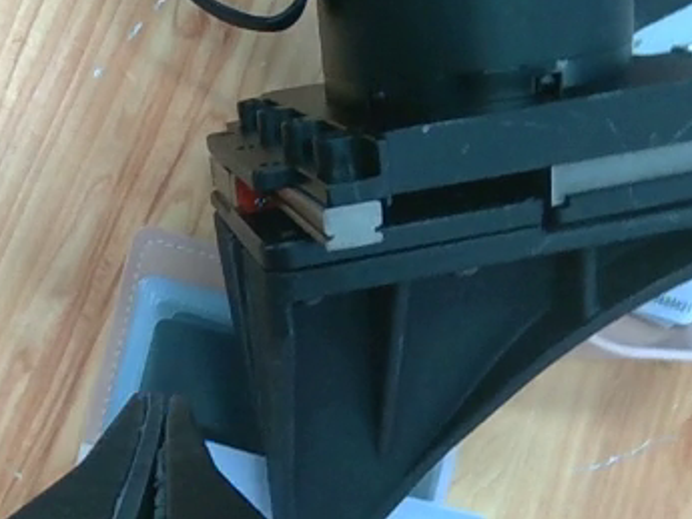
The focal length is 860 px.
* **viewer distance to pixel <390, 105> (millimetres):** 158
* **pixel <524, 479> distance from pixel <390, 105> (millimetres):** 152
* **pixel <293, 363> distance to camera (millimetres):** 155
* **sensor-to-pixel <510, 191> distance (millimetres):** 157
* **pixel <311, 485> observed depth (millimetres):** 177
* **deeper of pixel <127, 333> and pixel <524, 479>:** pixel <524, 479>
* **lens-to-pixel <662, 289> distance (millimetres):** 173
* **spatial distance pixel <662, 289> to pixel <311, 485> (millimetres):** 77
